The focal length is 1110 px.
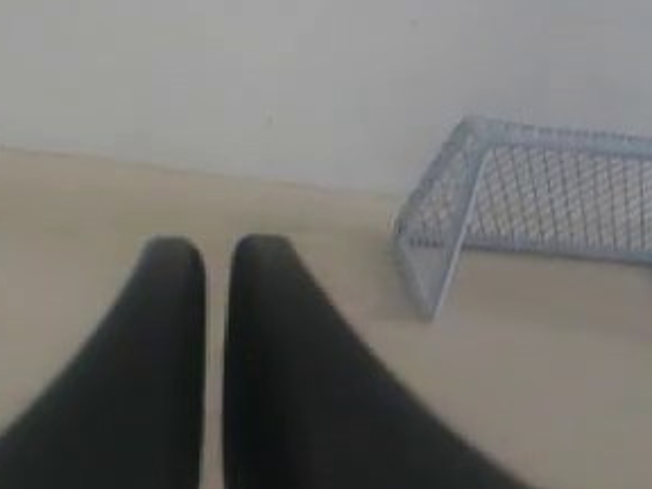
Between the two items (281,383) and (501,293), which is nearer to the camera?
(281,383)

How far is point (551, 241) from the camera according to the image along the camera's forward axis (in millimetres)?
762

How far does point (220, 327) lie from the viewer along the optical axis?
110 mm

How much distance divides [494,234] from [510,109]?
84mm

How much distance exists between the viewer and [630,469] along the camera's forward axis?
588 millimetres

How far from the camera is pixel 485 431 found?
1.927ft

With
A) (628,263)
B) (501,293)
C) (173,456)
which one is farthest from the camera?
(628,263)

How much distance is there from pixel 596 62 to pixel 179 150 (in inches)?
11.11

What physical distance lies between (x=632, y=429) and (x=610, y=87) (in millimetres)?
245

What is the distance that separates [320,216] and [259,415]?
2.135ft

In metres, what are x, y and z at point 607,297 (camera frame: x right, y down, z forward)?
(0.173, 0.031, 0.727)

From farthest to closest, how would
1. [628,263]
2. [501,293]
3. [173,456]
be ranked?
[628,263], [501,293], [173,456]

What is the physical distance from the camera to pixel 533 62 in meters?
0.741

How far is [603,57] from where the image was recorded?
745 millimetres

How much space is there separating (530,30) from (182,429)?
0.680 metres

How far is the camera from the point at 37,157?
730 mm

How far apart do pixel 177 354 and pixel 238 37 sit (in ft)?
2.071

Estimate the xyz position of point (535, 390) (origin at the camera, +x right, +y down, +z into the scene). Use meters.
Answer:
(0.110, 0.075, 0.627)

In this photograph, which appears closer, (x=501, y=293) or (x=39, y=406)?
(x=39, y=406)

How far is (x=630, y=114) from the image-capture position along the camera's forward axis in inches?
30.41

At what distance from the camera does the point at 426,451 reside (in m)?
0.079

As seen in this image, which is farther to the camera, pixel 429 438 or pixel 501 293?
pixel 501 293

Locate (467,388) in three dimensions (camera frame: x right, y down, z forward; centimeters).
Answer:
(7.3, 7.4, 61.5)
